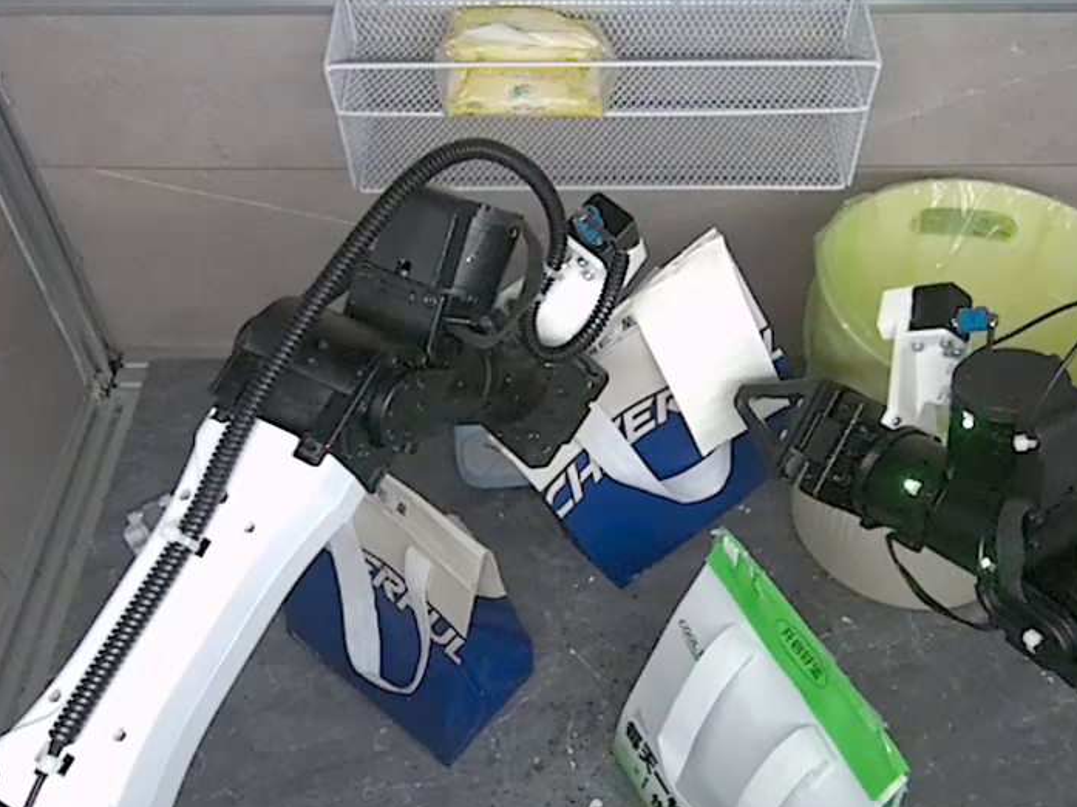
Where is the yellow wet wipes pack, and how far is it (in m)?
(501, 62), 0.888 m
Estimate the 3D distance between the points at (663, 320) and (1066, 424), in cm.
26.2
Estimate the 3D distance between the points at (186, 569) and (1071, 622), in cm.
40.5
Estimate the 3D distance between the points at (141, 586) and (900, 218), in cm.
72.4
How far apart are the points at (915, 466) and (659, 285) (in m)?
0.19
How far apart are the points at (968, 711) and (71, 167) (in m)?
0.97
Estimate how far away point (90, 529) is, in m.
1.09
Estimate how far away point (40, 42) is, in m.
0.99
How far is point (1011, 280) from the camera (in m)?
0.98
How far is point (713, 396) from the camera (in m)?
0.75
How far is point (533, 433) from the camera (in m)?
0.64
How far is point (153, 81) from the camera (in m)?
1.01
